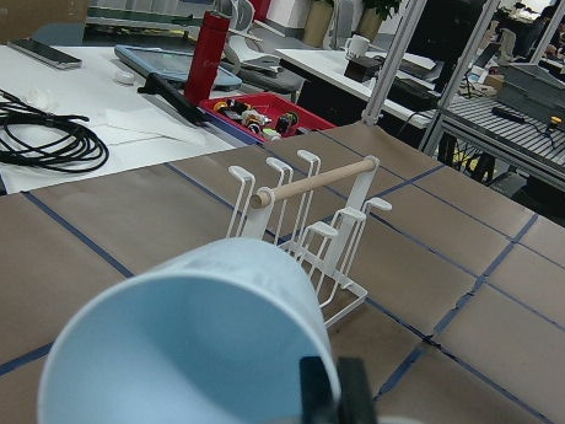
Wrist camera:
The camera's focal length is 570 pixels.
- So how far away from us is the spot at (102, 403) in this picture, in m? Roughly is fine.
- 0.17 m
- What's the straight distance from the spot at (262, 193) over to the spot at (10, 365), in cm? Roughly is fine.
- 26 cm
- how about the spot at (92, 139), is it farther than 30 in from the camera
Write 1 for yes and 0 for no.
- 1
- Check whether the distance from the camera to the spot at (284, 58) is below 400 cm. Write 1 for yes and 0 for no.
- 1
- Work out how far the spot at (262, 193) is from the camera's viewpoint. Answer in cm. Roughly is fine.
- 51 cm
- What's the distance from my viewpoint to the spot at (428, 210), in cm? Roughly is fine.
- 108 cm
